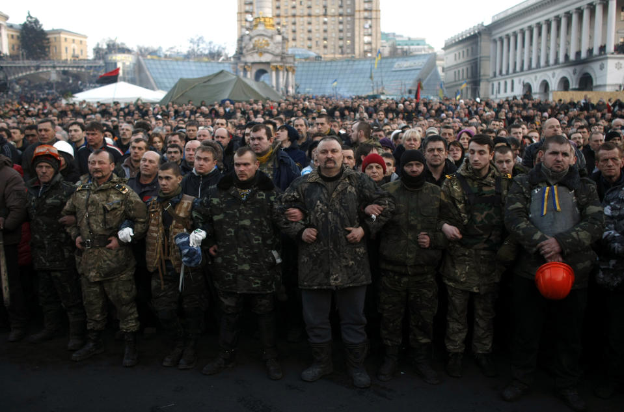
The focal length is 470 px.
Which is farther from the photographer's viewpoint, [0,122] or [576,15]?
[576,15]

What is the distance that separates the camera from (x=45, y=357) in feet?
16.0

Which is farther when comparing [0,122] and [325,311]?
[0,122]

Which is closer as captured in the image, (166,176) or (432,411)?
(432,411)

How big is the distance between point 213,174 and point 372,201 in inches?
70.6

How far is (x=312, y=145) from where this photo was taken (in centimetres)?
687

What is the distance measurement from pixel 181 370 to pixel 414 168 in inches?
116

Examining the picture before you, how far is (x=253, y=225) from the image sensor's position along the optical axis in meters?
4.43

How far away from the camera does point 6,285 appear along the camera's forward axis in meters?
5.30

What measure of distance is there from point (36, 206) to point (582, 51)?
60888 mm

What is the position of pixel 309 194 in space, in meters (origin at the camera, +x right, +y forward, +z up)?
(-0.02, 4.35, 0.11)

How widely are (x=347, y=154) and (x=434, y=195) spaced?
4.75 feet

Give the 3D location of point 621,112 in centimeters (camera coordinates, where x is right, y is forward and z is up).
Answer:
(1227, 1877, 369)

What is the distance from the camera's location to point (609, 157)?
187 inches

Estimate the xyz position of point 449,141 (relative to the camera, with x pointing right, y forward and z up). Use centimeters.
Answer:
(232, 795, 108)

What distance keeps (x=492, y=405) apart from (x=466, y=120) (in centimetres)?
1408

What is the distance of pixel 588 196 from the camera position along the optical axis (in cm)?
389

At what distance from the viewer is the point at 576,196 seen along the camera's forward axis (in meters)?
3.92

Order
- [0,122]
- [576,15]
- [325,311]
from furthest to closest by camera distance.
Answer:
[576,15] > [0,122] > [325,311]

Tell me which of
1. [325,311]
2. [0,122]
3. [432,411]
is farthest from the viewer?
[0,122]

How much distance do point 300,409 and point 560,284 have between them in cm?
225

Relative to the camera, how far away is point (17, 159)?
8164 mm

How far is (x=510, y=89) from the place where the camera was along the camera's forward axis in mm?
72625
